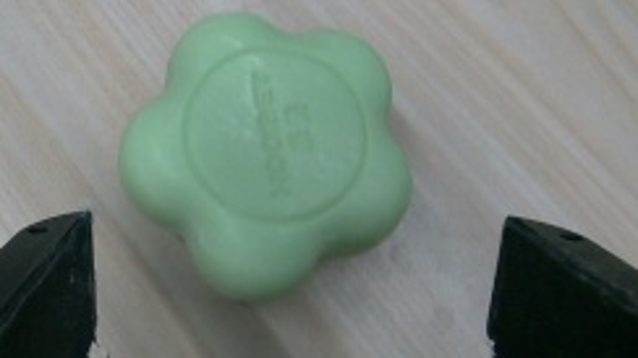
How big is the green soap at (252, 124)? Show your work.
True size ≈ 6.1 cm
Edge pixels: (179, 46), (366, 247)
Apparent size = sqrt((366 - 179)^2 + (247 - 46)^2) = 275 px
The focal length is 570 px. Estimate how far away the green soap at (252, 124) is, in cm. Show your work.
Distance = focal length * true size / apparent size = 570 * 6.1 / 275 = 12.6 cm
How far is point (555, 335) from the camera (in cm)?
7.9
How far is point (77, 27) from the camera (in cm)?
15.9
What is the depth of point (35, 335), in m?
0.073
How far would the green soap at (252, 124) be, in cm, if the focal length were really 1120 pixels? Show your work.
Distance = focal length * true size / apparent size = 1120 * 6.1 / 275 = 24.8 cm
